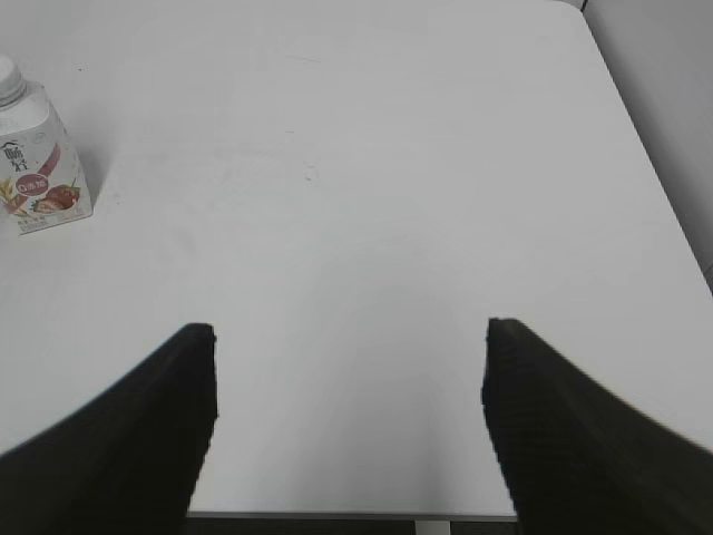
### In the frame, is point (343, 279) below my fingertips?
no

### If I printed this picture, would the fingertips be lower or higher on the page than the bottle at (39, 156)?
lower

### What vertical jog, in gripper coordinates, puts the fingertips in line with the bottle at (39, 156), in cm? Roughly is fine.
4 centimeters down

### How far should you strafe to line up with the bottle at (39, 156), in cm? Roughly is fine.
23 centimeters left

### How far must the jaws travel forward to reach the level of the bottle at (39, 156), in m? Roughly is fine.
0.31 meters

